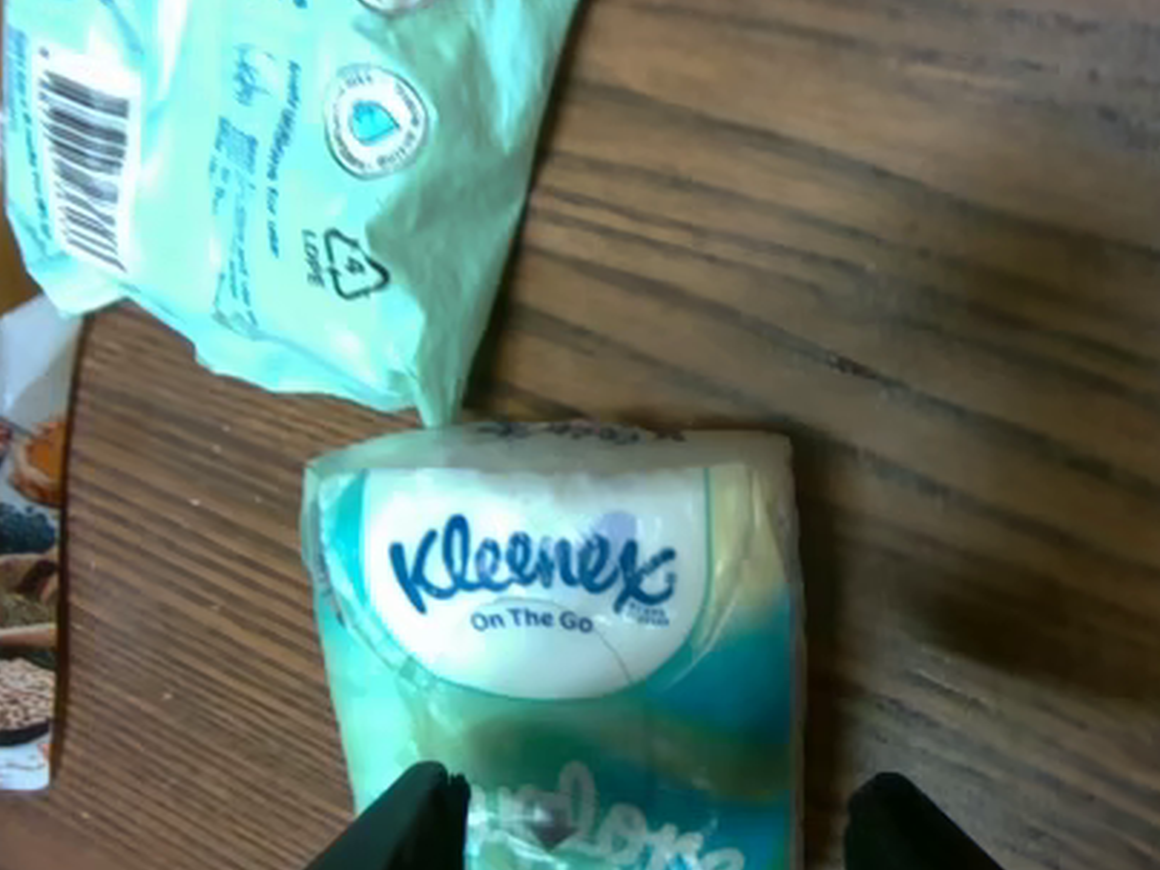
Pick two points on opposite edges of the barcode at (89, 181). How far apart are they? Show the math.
Real size: about 2.7 cm
Endpoints: (89, 61), (89, 259)
Apparent size = 259 - 61 = 198 px
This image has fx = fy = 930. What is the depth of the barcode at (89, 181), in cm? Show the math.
Distance = focal length * real size / apparent size = 930 * 2.7 / 198 = 12.7 cm
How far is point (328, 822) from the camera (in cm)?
15.6
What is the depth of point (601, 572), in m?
0.09
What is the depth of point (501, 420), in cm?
13.1
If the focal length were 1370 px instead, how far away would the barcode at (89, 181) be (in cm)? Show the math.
Distance = focal length * real size / apparent size = 1370 * 2.7 / 198 = 18.7 cm
